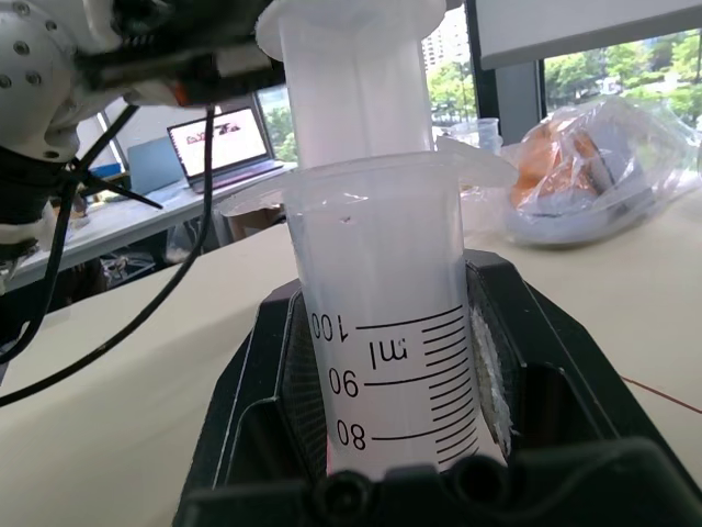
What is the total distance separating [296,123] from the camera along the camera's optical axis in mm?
84

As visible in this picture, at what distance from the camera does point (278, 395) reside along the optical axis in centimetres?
6.3

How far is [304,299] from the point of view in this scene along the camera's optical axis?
3.37 inches

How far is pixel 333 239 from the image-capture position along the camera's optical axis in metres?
0.077

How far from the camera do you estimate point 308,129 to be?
3.24 inches

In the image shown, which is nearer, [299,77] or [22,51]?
[299,77]

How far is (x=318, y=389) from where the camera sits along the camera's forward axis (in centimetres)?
8.4

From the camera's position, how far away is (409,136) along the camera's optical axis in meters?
0.080

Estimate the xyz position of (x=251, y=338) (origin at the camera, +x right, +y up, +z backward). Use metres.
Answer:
(-0.017, -0.013, -0.076)

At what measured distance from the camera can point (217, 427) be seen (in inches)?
2.38

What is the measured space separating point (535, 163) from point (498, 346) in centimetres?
43.1

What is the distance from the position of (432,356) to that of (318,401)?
0.023 metres

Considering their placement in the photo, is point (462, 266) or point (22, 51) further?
point (22, 51)

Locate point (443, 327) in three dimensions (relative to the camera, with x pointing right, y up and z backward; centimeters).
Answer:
(1.8, -1.2, -8.0)

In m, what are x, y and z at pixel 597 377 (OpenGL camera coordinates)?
(0.036, -0.016, -0.061)

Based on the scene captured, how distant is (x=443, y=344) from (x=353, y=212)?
0.096 ft

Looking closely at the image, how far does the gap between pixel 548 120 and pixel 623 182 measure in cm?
15.7

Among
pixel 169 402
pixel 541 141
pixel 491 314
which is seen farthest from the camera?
pixel 541 141

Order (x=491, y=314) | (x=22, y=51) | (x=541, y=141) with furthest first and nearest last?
(x=541, y=141)
(x=22, y=51)
(x=491, y=314)

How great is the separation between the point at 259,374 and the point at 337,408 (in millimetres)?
22

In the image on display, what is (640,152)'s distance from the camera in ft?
1.225

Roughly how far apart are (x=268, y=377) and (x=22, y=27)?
0.662 ft

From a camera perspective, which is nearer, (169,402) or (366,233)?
(366,233)
